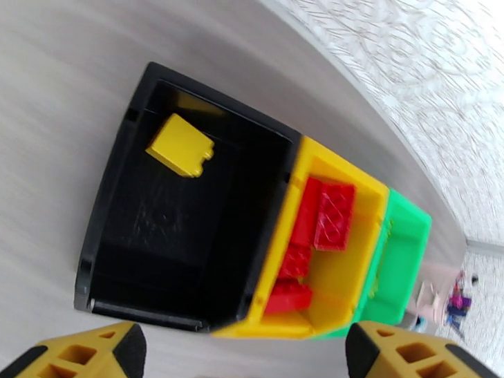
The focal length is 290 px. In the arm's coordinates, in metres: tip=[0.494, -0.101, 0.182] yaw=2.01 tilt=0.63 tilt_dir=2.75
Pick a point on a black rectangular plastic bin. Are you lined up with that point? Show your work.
Black rectangular plastic bin: pixel (174, 250)
Going straight down, the gripper lands at: (144, 248)
Offset right in the picture ≈ 0.027 m
Offset up in the picture ≈ -0.003 m
Picture right, in the arm's axes = (cos(yaw), sin(yaw)) = (cos(2.01), sin(2.01)) = (-0.425, 0.905)
Picture up, in the arm's axes = (-sin(yaw), cos(yaw)) = (-0.905, -0.425)
Move = offset right * picture right + offset up * picture up = 0.027 * (-0.425, 0.905) + (-0.003) * (-0.905, -0.425) = (-0.009, 0.026) m
New position = tip + move = (0.494, -0.101) + (-0.009, 0.026) = (0.485, -0.075) m
Distance to move = sqrt((-0.009)^2 + 0.026^2) = 0.028 m
Lined up (within 0.02 m)? 0.028 >= 0.02, so no
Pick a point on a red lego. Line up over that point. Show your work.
Red lego: pixel (290, 295)
Going straight down, the gripper lands at: (144, 248)
Offset right in the picture ≈ 0.127 m
Offset up in the picture ≈ -0.051 m
Picture right, in the arm's axes = (cos(yaw), sin(yaw)) = (cos(2.01), sin(2.01)) = (-0.425, 0.905)
Picture up, in the arm's axes = (-sin(yaw), cos(yaw)) = (-0.905, -0.425)
Move = offset right * picture right + offset up * picture up = 0.127 * (-0.425, 0.905) + (-0.051) * (-0.905, -0.425) = (-0.008, 0.137) m
New position = tip + move = (0.494, -0.101) + (-0.008, 0.137) = (0.486, 0.036) m
Distance to move = sqrt((-0.008)^2 + 0.137^2) = 0.137 m
Lined up to begin with (within 0.02 m)? 0.137 >= 0.02, so no
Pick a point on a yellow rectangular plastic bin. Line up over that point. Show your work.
Yellow rectangular plastic bin: pixel (337, 273)
Going straight down, the gripper lands at: (144, 248)
Offset right in the picture ≈ 0.175 m
Offset up in the picture ≈ -0.032 m
Picture right, in the arm's axes = (cos(yaw), sin(yaw)) = (cos(2.01), sin(2.01)) = (-0.425, 0.905)
Picture up, in the arm's axes = (-sin(yaw), cos(yaw)) = (-0.905, -0.425)
Move = offset right * picture right + offset up * picture up = 0.175 * (-0.425, 0.905) + (-0.032) * (-0.905, -0.425) = (-0.045, 0.172) m
New position = tip + move = (0.494, -0.101) + (-0.045, 0.172) = (0.449, 0.071) m
Distance to move = sqrt((-0.045)^2 + 0.172^2) = 0.178 m
Lined up to begin with (within 0.02 m)? 0.178 >= 0.02, so no
